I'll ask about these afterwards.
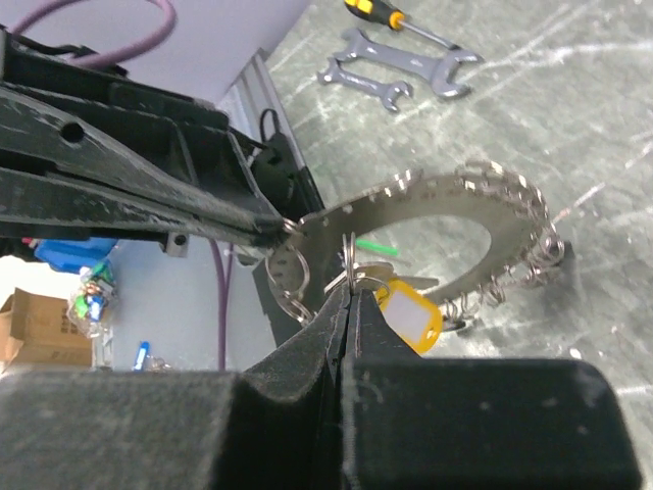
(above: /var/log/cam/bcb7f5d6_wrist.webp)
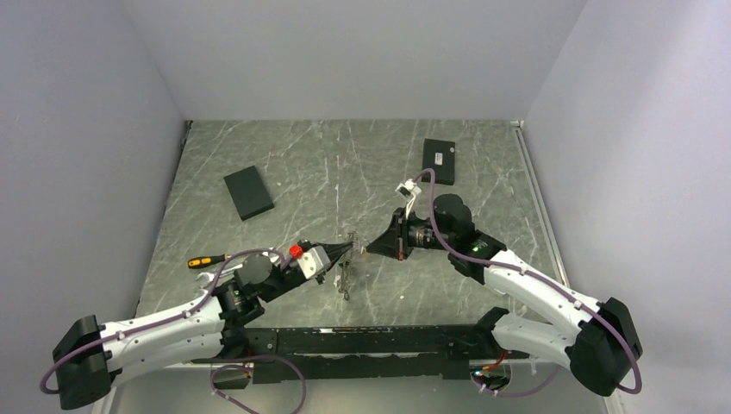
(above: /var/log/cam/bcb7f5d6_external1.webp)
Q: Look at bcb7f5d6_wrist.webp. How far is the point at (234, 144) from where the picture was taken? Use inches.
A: 8.1 inches
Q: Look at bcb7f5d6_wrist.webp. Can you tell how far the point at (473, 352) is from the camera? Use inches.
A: 12.8 inches
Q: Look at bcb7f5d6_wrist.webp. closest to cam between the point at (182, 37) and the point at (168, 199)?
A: the point at (168, 199)
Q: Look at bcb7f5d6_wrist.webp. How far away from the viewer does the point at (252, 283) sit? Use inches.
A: 21.6 inches
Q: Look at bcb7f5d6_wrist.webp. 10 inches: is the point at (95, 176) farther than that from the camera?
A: no
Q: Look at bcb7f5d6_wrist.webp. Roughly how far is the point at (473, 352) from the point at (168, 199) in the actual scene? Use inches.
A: 9.9 inches
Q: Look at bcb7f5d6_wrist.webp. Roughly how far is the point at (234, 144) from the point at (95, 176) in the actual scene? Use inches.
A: 2.3 inches
